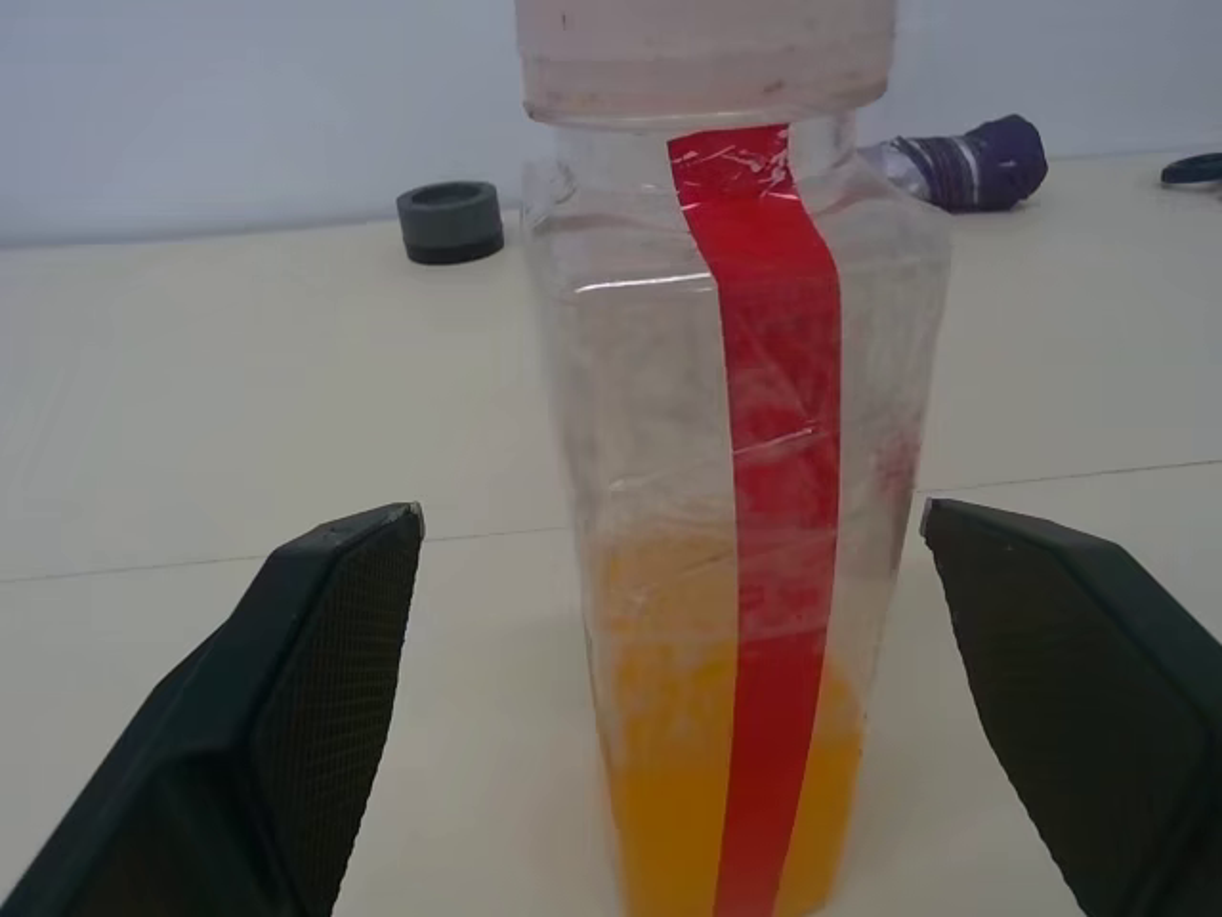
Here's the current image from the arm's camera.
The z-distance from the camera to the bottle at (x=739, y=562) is 4 in.
